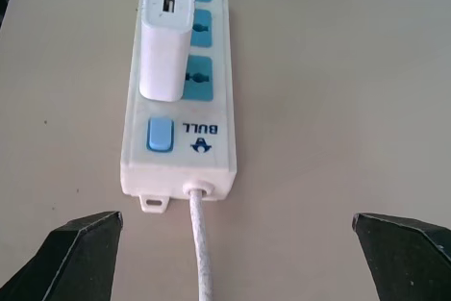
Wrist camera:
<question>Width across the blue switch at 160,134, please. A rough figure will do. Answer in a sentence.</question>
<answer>The real-world width of the blue switch at 160,134 is close to 12 millimetres.</answer>
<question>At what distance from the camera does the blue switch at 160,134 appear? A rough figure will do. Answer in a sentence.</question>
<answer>Measured from the camera, the blue switch at 160,134 is 182 millimetres away.</answer>
